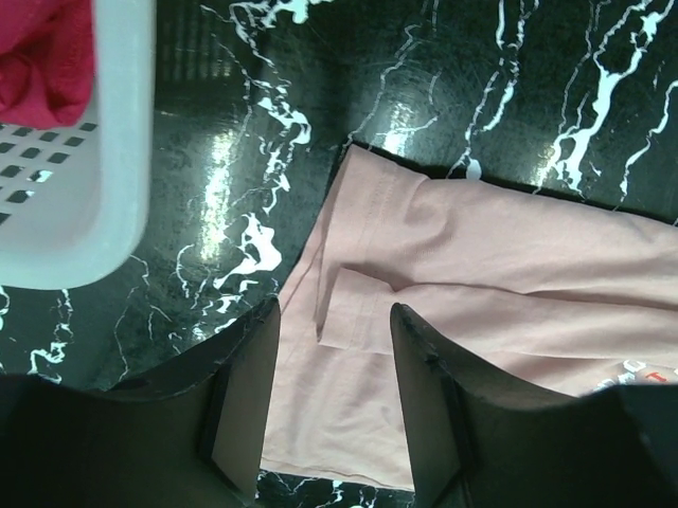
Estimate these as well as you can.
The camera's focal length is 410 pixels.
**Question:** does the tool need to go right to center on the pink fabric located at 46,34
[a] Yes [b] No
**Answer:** b

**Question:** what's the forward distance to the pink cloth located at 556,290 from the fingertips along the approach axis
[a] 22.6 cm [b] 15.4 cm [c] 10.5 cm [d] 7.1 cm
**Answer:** d

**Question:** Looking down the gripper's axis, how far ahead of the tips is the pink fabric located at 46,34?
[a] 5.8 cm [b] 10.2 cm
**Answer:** b

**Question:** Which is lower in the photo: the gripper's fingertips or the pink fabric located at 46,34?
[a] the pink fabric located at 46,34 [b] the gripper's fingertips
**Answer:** b

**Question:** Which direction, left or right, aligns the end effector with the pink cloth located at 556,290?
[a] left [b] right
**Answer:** b

